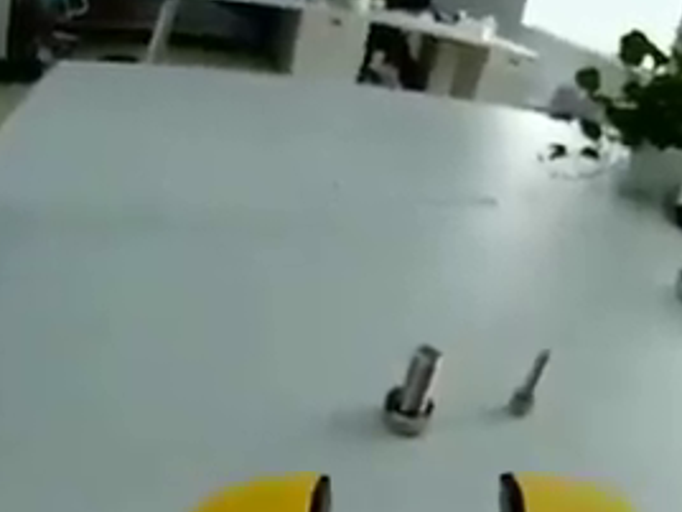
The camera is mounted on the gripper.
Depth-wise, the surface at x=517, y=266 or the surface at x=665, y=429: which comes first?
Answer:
the surface at x=665, y=429
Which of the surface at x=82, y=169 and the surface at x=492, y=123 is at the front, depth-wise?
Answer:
the surface at x=82, y=169
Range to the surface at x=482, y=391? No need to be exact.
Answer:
0.42 m
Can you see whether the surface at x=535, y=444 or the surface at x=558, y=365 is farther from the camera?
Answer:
the surface at x=558, y=365
